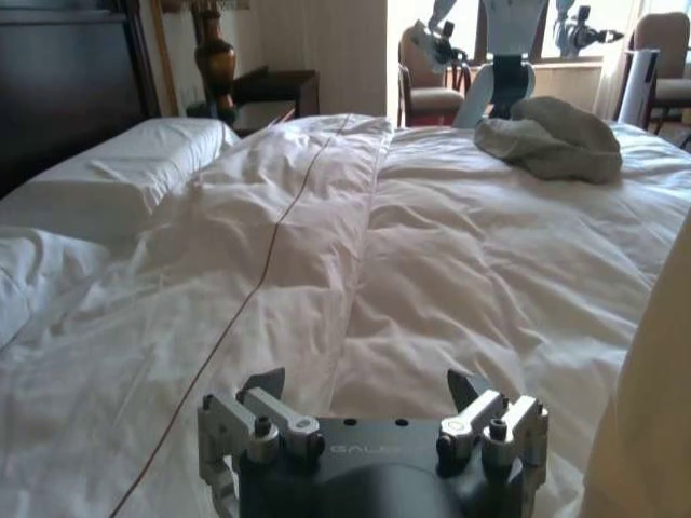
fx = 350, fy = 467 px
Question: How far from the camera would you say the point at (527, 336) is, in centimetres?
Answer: 56.7 cm

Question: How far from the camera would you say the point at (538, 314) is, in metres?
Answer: 0.605 m

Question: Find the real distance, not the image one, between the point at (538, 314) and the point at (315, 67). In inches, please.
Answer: 118.4 in

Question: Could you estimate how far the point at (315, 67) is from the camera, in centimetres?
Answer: 318.6 cm

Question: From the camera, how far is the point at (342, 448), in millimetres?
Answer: 124 mm

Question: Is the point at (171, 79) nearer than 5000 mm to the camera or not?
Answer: yes

